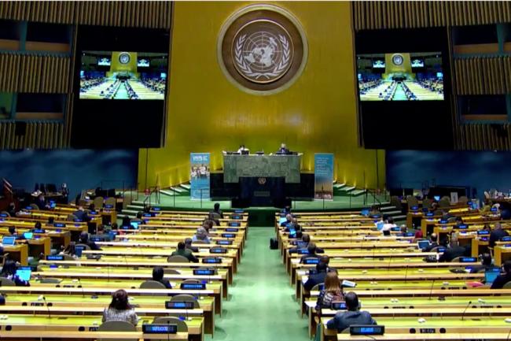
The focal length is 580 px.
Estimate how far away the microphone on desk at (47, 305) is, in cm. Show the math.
Opposite edges: (38, 297), (50, 317)
Real span ≈ 25.8 cm
Span in pixels = √((50 − 38)² + (317 − 297)²) = 23 px
Distance from the camera = focal length × real span / span in pixels = 580 × 25.8 / 23 = 650.6 cm
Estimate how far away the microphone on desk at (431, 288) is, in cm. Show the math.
Opposite edges: (433, 279), (429, 299)
Real span ≈ 24.8 cm
Span in pixels = √((433 − 429)² + (299 − 279)²) = 20 px
Distance from the camera = focal length × real span / span in pixels = 580 × 24.8 / 20 = 719.2 cm
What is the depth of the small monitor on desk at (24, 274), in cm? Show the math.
Opposite edges: (15, 275), (31, 274)
Real span ≈ 22.4 cm
Span in pixels = √((31 − 15)² + (275 − 274)²) = 16 px
Distance from the camera = focal length × real span / span in pixels = 580 × 22.4 / 16 = 812.0 cm
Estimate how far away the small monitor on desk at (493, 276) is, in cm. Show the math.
Opposite edges: (499, 267), (486, 284)
Real span ≈ 28.1 cm
Span in pixels = √((499 − 486)² + (284 − 267)²) = 21 px
Distance from the camera = focal length × real span / span in pixels = 580 × 28.1 / 21 = 776.1 cm
